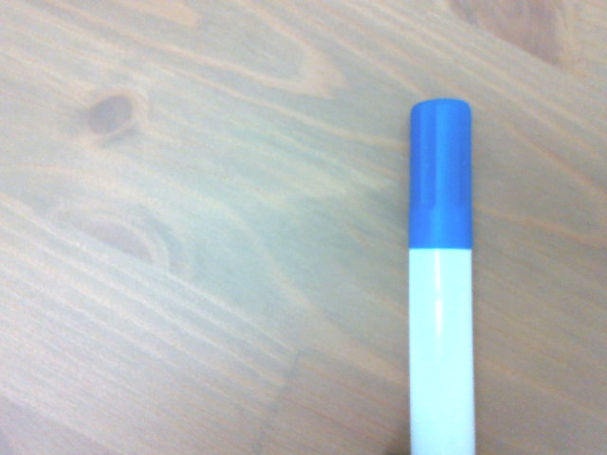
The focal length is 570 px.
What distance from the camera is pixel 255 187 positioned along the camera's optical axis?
0.505 feet

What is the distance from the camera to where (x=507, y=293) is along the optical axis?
6.11 inches

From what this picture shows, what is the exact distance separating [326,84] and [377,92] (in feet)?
0.045

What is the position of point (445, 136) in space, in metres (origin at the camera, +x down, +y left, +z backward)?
(-0.021, -0.034, -0.139)

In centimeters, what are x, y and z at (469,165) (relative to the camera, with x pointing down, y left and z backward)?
(-1.4, -4.0, -14.2)

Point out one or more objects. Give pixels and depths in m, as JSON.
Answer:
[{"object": "marker", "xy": [442, 283], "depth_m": 0.137}]

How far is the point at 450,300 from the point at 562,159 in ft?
0.173

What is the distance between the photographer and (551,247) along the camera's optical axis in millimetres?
155

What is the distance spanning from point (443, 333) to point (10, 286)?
11.2 centimetres

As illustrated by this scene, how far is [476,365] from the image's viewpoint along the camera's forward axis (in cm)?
15.5

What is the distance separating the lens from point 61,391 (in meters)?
0.154

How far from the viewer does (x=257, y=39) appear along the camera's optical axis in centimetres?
15.4

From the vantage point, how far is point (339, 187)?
6.08 inches

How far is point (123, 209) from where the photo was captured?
0.504ft
